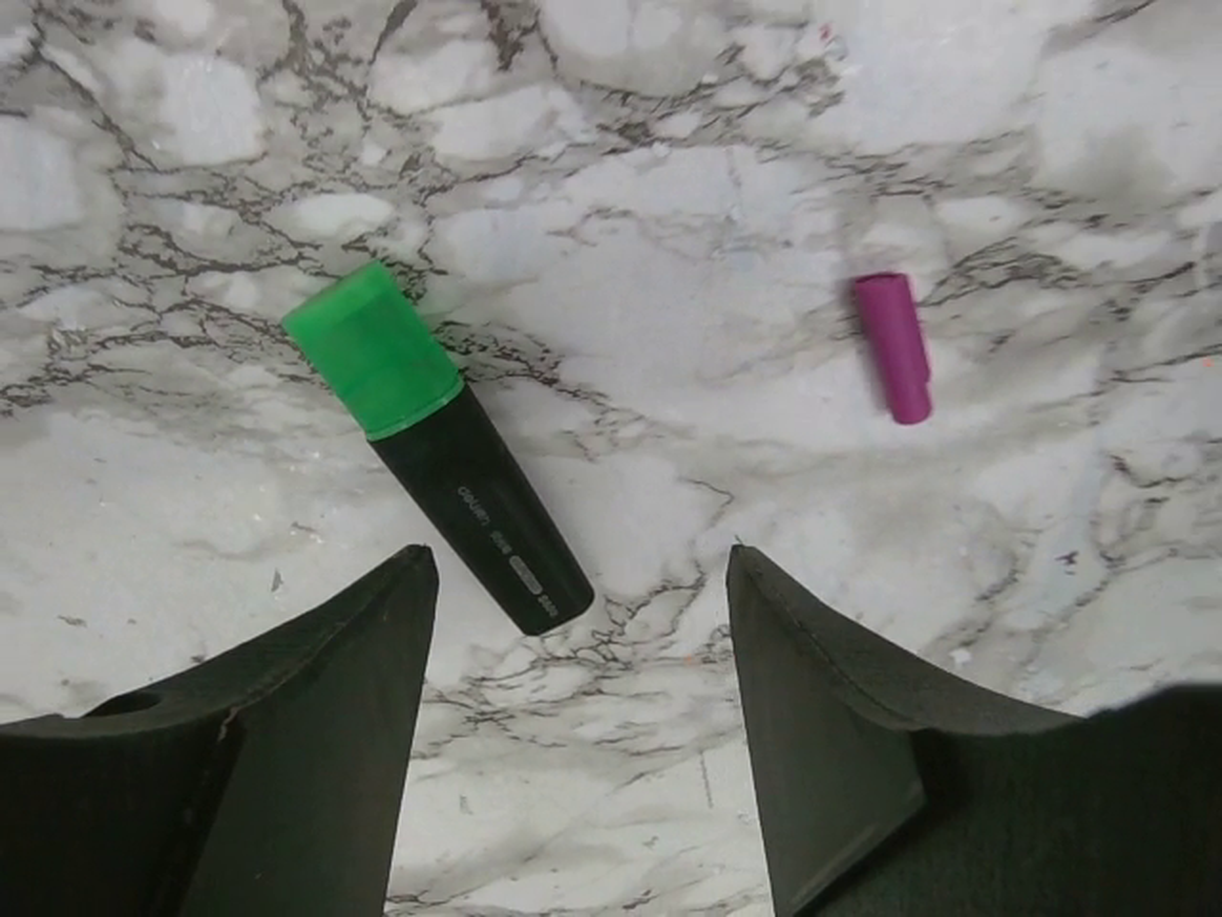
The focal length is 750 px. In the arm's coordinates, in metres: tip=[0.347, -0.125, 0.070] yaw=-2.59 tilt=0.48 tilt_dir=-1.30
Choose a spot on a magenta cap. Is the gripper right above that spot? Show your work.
Magenta cap: at (884, 295)
Spot straight below the gripper: (562, 455)
Error right in the picture ≈ 0.078 m
Error up in the picture ≈ 0.043 m
Picture right, in the arm's axes = (cos(yaw), sin(yaw)) = (cos(-2.59), sin(-2.59)) = (-0.852, -0.524)
Picture up, in the arm's axes = (-sin(yaw), cos(yaw)) = (0.524, -0.852)
Move = error right × picture right + error up × picture up = 0.078 × (-0.852, -0.524) + 0.043 × (0.524, -0.852) = (-0.044, -0.078) m
Goal = tip + move = (0.347, -0.125) + (-0.044, -0.078) = (0.303, -0.203) m
Distance to move = √((-0.044)² + (-0.078)²) = 0.090 m
Lined up (within 0.02 m)? 0.090 ≥ 0.02, so no
